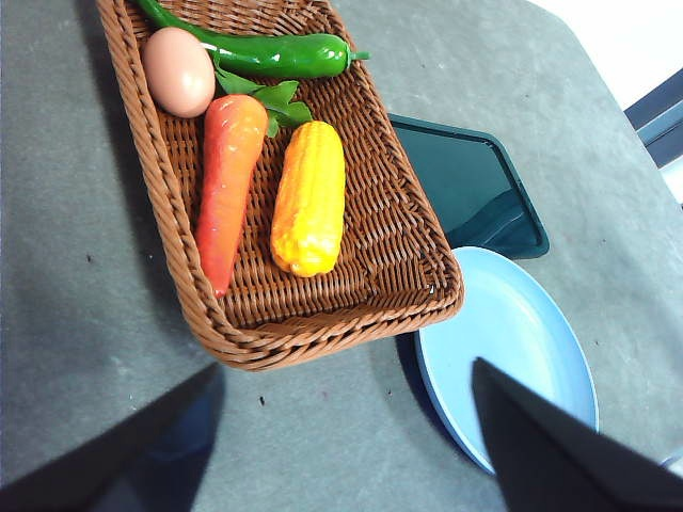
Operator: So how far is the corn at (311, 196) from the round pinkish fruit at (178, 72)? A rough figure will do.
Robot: Approx. 12 cm.
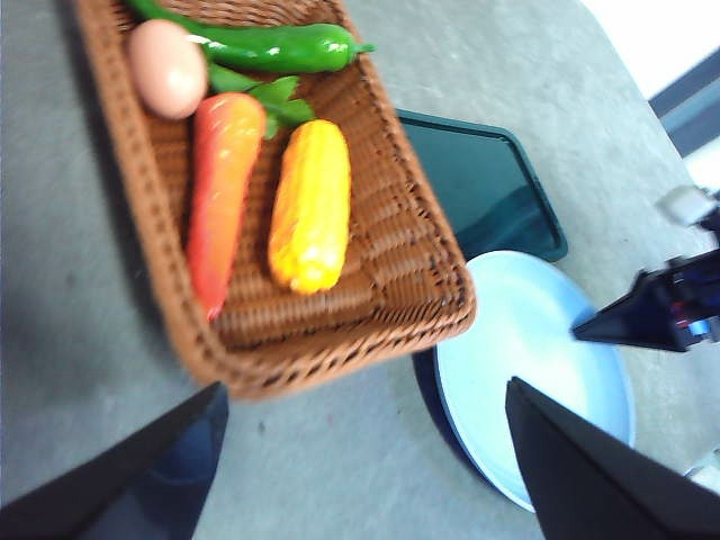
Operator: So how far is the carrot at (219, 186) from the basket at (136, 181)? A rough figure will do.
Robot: Approx. 6 cm.
